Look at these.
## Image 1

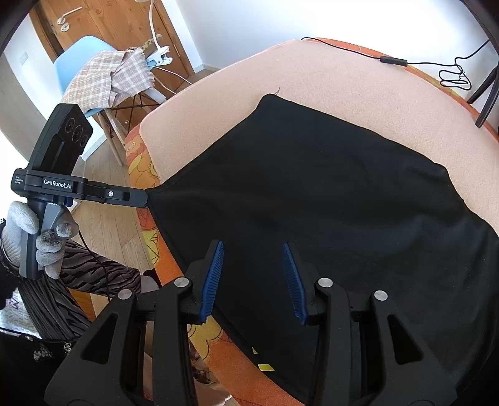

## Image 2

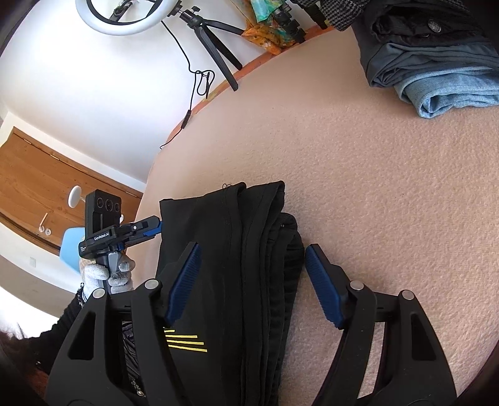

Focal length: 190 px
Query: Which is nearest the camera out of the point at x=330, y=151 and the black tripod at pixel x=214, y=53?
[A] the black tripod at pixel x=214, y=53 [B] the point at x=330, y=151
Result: [B] the point at x=330, y=151
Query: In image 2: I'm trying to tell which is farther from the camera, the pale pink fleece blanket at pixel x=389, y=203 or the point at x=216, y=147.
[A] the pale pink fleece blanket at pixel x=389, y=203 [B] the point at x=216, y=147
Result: [B] the point at x=216, y=147
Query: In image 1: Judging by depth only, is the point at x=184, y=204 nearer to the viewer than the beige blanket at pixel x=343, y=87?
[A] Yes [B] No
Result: [A] Yes
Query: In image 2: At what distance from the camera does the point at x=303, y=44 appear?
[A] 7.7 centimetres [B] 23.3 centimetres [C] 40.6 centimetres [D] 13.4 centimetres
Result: [B] 23.3 centimetres
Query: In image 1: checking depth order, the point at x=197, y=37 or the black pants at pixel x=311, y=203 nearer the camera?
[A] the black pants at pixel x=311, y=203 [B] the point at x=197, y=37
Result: [A] the black pants at pixel x=311, y=203
